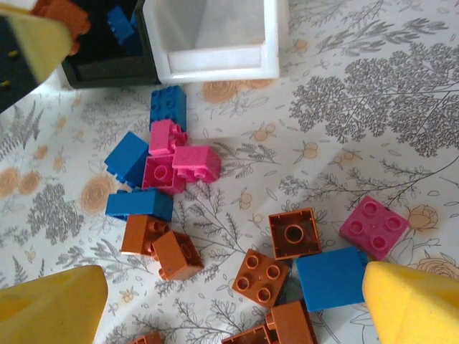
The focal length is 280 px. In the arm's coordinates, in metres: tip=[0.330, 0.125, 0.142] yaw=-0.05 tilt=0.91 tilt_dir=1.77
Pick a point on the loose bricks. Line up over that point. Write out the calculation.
Loose bricks: at (172, 161)
Spot straight below the gripper: (286, 289)
Offset right in the picture ≈ -0.091 m
Offset up in the picture ≈ 0.111 m
Picture right, in the arm's axes = (cos(yaw), sin(yaw)) = (cos(-0.05), sin(-0.05)) = (0.999, -0.050)
Picture up, in the arm's axes = (-sin(yaw), cos(yaw)) = (0.050, 0.999)
Move = offset right × picture right + offset up × picture up = -0.091 × (0.999, -0.050) + 0.111 × (0.050, 0.999) = (-0.085, 0.115) m
Target = tip + move = (0.330, 0.125) + (-0.085, 0.115) = (0.245, 0.240) m
Distance to move = √((-0.085)² + 0.115²) = 0.143 m
Lined up before the move (within 0.02 m)? 0.143 ≥ 0.02, so no
